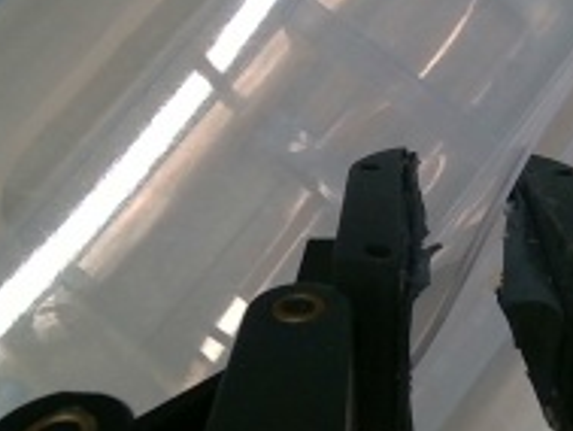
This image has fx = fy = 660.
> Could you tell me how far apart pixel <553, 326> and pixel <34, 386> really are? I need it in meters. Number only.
0.241
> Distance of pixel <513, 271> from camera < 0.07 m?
no
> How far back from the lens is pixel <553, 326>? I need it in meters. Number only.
0.078
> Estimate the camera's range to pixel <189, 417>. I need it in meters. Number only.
0.071
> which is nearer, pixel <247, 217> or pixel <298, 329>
pixel <298, 329>
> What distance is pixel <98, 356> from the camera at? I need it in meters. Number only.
0.274
